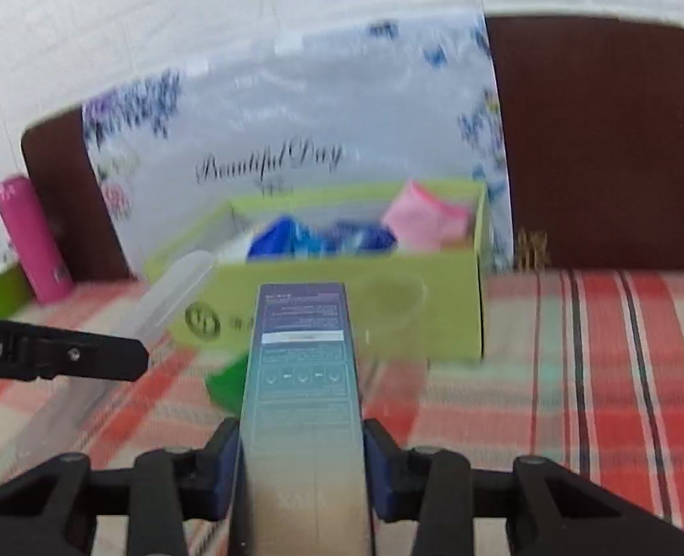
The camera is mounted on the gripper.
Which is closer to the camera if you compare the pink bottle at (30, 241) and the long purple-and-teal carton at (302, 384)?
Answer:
The long purple-and-teal carton.
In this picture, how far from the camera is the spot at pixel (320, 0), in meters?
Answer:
0.422 m.
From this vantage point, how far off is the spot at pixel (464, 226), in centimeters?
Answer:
44.3 cm.
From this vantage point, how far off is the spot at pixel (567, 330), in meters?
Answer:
0.352 m.
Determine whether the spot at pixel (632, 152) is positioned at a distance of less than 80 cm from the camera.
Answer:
Yes.
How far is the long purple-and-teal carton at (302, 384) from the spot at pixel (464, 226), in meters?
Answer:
0.339 m.
